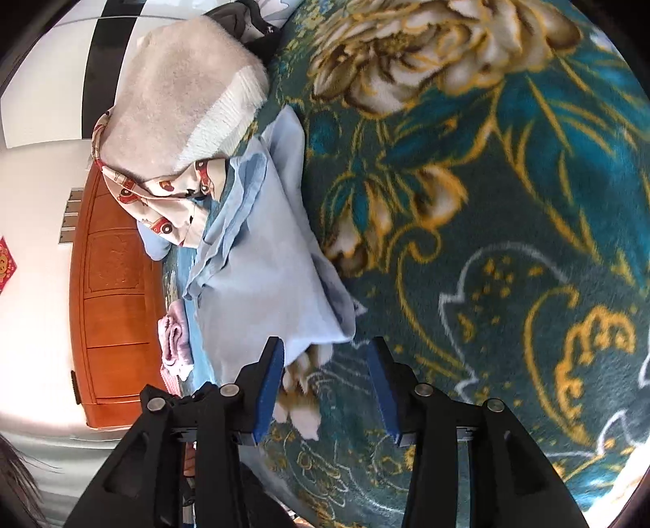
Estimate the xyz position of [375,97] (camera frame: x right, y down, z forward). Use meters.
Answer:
(0.033, -0.113, 0.124)

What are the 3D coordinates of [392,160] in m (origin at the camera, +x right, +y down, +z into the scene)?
(0.037, -0.064, 0.121)

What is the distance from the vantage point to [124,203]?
332 millimetres

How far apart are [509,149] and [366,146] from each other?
0.085 m

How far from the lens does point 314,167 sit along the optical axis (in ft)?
0.566

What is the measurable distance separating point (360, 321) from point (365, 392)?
4.4 cm

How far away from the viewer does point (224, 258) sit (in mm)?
259

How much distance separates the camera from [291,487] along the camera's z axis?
23.4 cm

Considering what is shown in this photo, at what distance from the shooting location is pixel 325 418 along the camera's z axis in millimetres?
171

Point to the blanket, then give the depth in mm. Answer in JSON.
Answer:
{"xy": [508, 203], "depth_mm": 76}

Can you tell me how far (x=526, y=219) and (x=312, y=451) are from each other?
23.2cm

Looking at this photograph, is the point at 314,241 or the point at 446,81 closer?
the point at 446,81

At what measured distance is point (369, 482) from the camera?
13.5 cm

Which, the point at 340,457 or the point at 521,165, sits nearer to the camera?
the point at 521,165

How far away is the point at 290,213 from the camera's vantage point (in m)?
0.169

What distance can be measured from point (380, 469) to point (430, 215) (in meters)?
0.159

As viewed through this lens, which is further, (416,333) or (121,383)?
(121,383)

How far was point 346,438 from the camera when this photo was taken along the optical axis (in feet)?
0.503
